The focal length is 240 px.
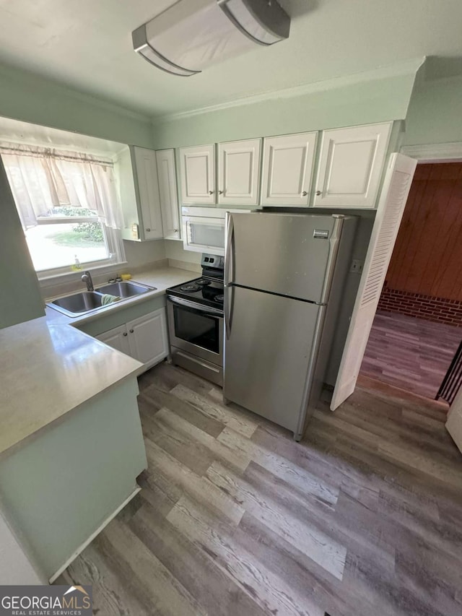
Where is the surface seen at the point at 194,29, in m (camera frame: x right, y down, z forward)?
(-0.15, -1.17, 1.00)

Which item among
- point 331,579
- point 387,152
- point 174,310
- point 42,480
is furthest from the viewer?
point 174,310

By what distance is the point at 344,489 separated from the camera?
61.3 inches

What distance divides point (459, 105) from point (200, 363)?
262 centimetres

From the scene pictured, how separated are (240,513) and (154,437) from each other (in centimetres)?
81

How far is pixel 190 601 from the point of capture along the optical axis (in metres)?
1.09

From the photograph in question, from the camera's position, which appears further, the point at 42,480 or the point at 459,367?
the point at 459,367

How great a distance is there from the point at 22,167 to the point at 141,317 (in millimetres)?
1429

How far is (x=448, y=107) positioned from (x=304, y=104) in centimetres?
88

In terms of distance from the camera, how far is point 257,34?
3.33ft

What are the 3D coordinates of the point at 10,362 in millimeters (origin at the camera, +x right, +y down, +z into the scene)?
(-1074, 267, 1170)

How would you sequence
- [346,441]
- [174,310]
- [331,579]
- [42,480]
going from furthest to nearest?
[174,310] → [346,441] → [331,579] → [42,480]

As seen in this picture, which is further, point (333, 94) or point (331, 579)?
point (333, 94)

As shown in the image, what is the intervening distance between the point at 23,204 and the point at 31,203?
0.18 ft

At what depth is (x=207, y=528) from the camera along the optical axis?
134cm

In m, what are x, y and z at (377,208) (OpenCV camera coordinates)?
(0.94, -0.64, 1.55)

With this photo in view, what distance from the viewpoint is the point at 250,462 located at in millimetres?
1707

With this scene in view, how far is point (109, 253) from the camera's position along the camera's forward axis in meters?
2.57

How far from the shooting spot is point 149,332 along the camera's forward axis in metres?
2.32

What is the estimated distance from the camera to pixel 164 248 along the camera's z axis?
10.0 ft

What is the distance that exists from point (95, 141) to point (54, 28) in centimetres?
99

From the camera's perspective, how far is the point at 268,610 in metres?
1.08

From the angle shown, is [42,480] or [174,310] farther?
[174,310]
